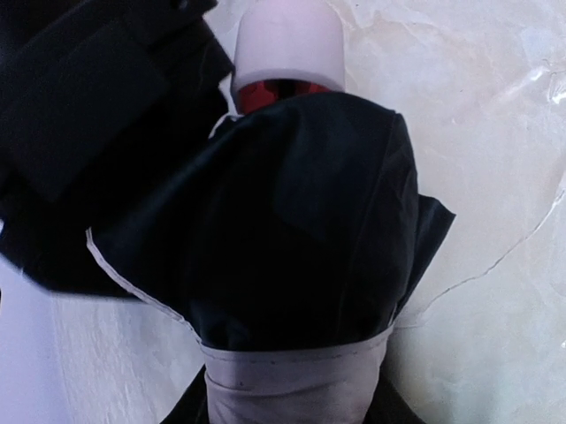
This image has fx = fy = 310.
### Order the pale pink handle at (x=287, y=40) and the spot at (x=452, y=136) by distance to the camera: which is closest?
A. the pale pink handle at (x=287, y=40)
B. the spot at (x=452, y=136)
A. the pale pink handle at (x=287, y=40)

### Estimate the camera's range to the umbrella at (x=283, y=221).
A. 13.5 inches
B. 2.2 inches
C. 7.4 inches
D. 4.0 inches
B. 2.2 inches

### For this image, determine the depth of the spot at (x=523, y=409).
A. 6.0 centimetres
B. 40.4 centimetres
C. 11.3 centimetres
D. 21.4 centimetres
A. 6.0 centimetres

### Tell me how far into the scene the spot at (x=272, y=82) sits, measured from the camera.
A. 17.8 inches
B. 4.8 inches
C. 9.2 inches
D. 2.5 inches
D. 2.5 inches

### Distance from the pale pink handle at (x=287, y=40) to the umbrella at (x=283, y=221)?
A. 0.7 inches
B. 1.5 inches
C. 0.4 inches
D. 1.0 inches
B. 1.5 inches

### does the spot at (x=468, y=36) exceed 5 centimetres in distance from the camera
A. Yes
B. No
A. Yes

